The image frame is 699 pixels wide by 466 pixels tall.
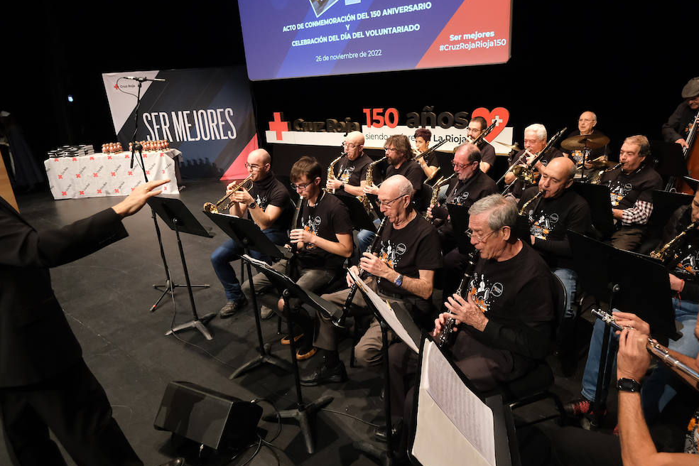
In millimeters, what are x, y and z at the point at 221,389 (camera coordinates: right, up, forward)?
(-968, -1196, 3536)

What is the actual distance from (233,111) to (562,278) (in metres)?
9.02

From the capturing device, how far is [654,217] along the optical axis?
3667mm

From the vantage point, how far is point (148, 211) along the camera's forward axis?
8739 mm

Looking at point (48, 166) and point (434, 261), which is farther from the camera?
point (48, 166)

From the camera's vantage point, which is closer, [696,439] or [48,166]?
[696,439]

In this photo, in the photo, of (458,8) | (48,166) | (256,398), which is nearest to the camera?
(256,398)

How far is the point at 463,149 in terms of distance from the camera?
4.53 meters

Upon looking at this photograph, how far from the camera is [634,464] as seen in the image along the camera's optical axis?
1.58 metres

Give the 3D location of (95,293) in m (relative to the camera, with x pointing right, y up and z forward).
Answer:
(-2.90, -0.70, 5.39)

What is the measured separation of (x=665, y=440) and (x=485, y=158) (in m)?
3.93

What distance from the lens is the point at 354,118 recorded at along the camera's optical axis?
28.4 ft

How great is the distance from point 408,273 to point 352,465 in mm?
1252

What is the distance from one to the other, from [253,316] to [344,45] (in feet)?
16.5

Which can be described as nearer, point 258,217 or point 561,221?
point 561,221

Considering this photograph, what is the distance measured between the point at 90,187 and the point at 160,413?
8.42 metres

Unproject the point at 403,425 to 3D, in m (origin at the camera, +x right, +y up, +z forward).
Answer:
(0.31, -1.09, 2.58)

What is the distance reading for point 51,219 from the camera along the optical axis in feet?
28.4

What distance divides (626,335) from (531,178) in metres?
3.36

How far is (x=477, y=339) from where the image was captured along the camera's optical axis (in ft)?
8.66

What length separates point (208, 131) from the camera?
1083cm

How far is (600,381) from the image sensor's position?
260 centimetres

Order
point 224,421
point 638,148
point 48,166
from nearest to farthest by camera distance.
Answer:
point 224,421 → point 638,148 → point 48,166
